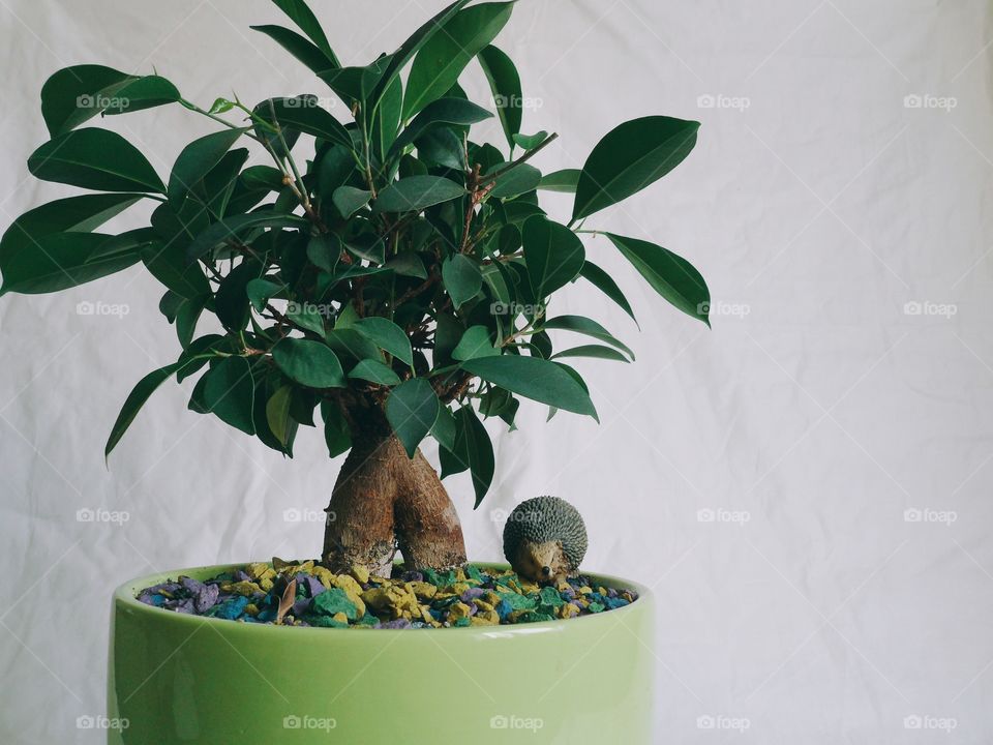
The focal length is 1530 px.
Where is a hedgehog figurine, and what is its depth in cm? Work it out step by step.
Location: (545, 539)
Opposite edges: (541, 497), (548, 584)
Apparent size = sqrt((548 - 541)^2 + (584 - 497)^2) = 87 px
Physical size: about 3.0 cm
Depth = focal length * physical size / apparent size = 1530 * 3.0 / 87 = 52.8 cm
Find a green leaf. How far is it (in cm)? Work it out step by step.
Location: (98, 95)
Opposite edges: (41, 102), (174, 86)
Apparent size = sqrt((174 - 41)^2 + (102 - 86)^2) = 134 px
Physical size: about 4.1 cm
Depth = focal length * physical size / apparent size = 1530 * 4.1 / 134 = 46.8 cm
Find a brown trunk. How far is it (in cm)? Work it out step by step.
Location: (389, 510)
Opposite edges: (353, 426), (431, 568)
Apparent size = sqrt((431 - 353)^2 + (568 - 426)^2) = 162 px
Physical size: about 5.6 cm
Depth = focal length * physical size / apparent size = 1530 * 5.6 / 162 = 52.9 cm
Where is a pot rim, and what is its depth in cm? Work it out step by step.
Location: (539, 627)
Opposite edges: (117, 602), (651, 602)
Apparent size = 651 - 117 = 534 px
Physical size: about 16.1 cm
Depth = focal length * physical size / apparent size = 1530 * 16.1 / 534 = 46.1 cm
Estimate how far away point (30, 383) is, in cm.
71.3
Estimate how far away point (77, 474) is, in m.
0.711
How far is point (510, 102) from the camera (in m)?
0.522
